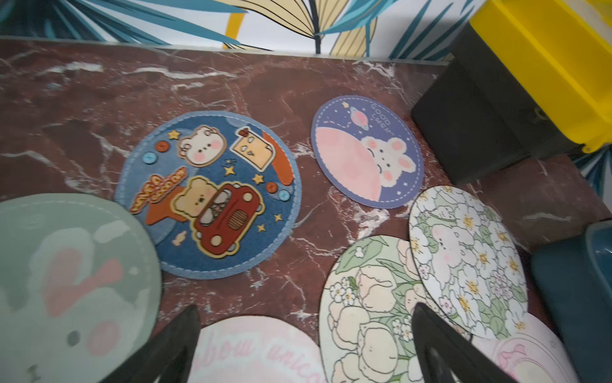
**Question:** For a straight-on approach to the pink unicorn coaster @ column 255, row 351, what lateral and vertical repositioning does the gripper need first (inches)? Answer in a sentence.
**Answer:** The alignment correction needed for the pink unicorn coaster @ column 255, row 351 in the end effector's frame is 1.7 in left and 4.3 in down.

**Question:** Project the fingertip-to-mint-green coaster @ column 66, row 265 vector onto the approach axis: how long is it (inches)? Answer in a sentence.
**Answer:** Projected onto the approach axis, the distance from the fingertips to the mint-green coaster @ column 66, row 265 comes to 2.6 in.

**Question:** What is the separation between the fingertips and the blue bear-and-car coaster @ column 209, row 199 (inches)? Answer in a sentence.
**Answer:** The blue bear-and-car coaster @ column 209, row 199 is located 6.6 in from the end effector's fingertips.

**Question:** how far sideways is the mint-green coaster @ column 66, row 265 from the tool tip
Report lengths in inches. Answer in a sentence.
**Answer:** Measured sideways from the fingers, the position of the mint-green coaster @ column 66, row 265 is 7.6 in left.

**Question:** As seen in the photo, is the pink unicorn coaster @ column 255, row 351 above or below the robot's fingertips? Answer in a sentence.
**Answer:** The pink unicorn coaster @ column 255, row 351 appears below the robot's fingertips in the photo.

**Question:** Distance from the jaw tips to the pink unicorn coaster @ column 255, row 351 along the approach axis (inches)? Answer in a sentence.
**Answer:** Only counting the approach direction, the pink unicorn coaster @ column 255, row 351 is forward of the fingertip plane by 1.7 in.

